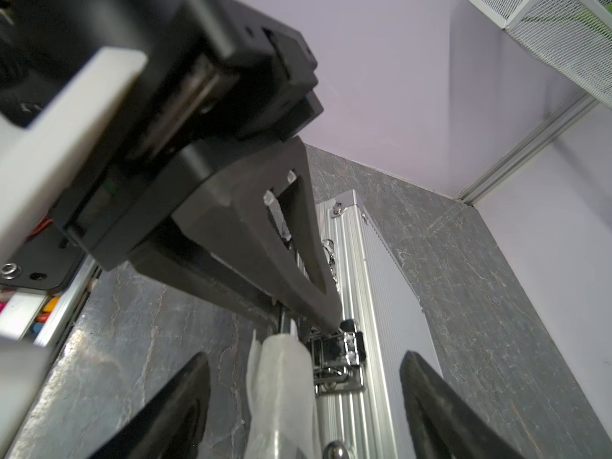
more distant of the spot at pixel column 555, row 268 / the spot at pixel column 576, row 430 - The spot at pixel column 555, row 268
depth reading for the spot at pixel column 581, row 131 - 521 mm
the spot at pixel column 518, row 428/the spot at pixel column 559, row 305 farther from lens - The spot at pixel column 559, row 305
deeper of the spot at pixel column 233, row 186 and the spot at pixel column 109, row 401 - The spot at pixel column 109, row 401
